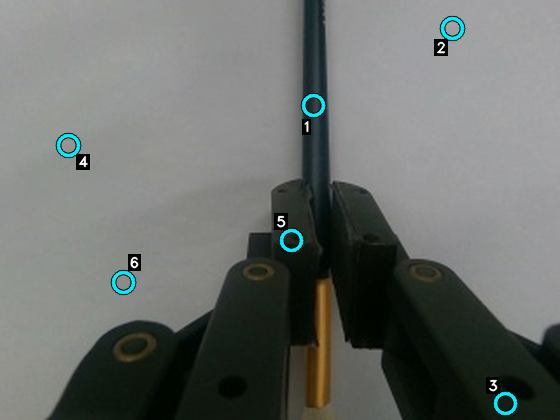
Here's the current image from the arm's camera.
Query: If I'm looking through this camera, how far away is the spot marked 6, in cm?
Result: 11.1
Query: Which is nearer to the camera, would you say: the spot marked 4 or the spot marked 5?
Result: spot marked 5
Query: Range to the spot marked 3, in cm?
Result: 4.6
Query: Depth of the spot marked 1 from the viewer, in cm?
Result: 11.2
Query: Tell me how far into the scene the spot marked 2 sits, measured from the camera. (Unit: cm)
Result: 11.6
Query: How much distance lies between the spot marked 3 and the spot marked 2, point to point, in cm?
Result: 10.8
